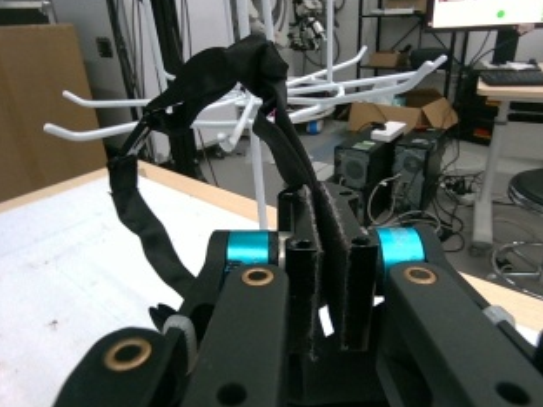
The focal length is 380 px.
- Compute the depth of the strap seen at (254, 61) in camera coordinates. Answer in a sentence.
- In camera coordinates, the strap seen at (254, 61) has a depth of 0.128 meters.
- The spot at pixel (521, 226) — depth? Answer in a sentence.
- The range from the camera to the spot at pixel (521, 226) is 1.593 meters.
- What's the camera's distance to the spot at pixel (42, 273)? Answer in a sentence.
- Relative to the camera, the spot at pixel (42, 273) sits at a depth of 0.417 meters.
